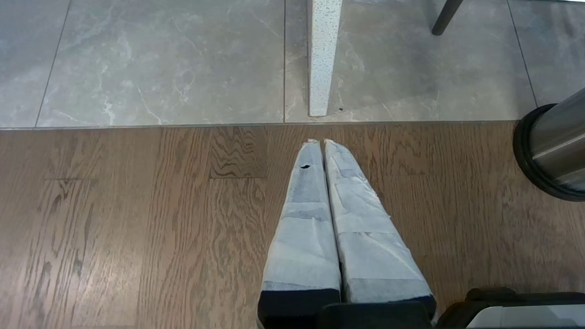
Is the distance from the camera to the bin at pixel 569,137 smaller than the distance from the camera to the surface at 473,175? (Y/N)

Y.

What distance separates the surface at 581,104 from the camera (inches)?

22.9 inches.

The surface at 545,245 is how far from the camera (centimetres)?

66.8 centimetres.

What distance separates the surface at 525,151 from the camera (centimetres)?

71.2 centimetres.

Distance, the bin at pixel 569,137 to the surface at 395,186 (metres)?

0.334 metres.

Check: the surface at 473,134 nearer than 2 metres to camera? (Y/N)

Y.

